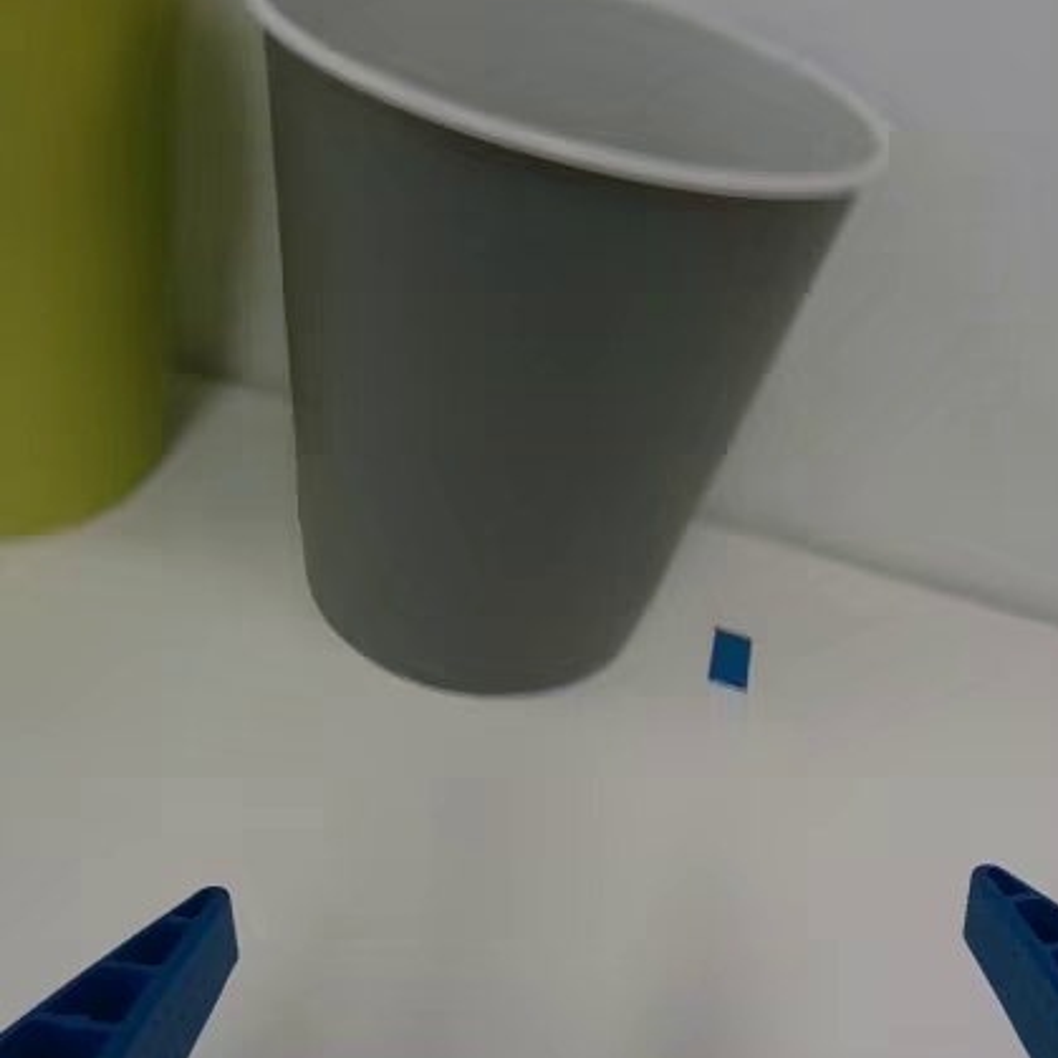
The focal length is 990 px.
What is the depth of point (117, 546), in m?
0.427
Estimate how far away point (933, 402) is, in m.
0.489
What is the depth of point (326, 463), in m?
0.363
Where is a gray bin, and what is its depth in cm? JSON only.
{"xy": [523, 289], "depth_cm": 27.4}
